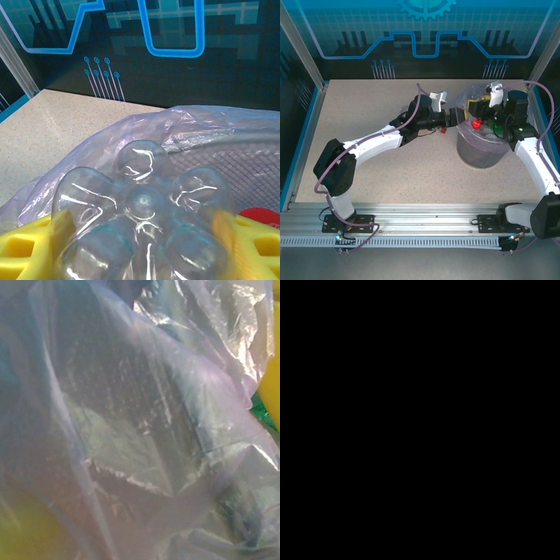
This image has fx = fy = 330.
(1) Should the hand be moved left or right to match up with the crinkly lavender bag near x=123, y=409?
1: right
2: left
Solution: 2
(2) Up or down relative to the camera picture to get the arm pointing at the crinkly lavender bag near x=123, y=409?
1: down
2: up
Solution: 2
